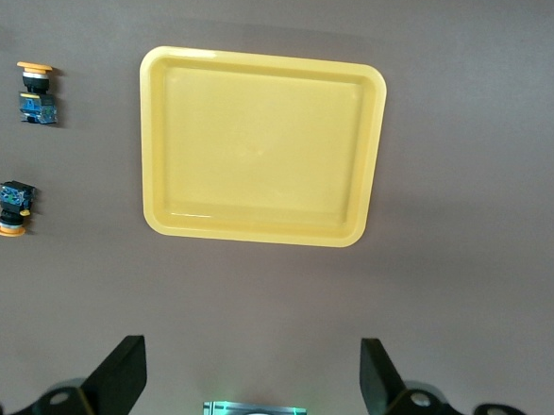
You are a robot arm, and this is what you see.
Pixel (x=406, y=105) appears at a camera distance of 0.528 metres.
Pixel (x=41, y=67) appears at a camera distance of 0.490 metres.
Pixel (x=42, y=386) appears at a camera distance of 0.664 metres.
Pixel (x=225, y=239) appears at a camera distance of 0.584 metres.
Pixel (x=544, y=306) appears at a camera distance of 0.623 metres.
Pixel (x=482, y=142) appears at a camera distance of 0.544 metres.
